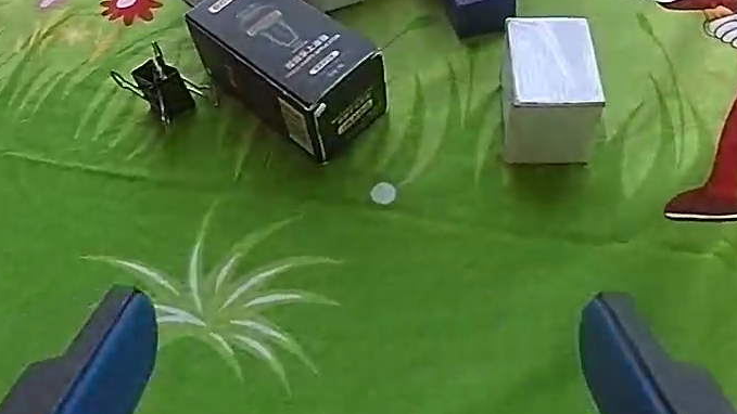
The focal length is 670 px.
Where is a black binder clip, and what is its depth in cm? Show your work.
Position in the image: (159, 85)
Endpoints: (138, 66), (181, 116)
Size in pixels = √((181 − 138)² + (116 − 66)²) = 66 px
Actual size ≈ 3.0 cm
Depth = focal length × actual size / size in pixels = 670 × 3.0 / 66 = 30.5 cm
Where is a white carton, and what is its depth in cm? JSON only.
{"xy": [553, 88], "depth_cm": 23.9}
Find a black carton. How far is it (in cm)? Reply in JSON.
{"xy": [289, 81], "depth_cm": 25.2}
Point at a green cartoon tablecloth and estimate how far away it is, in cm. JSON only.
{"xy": [359, 243], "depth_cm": 25.2}
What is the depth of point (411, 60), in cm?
30.5
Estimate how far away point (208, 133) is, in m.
0.291
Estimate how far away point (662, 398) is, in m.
0.078
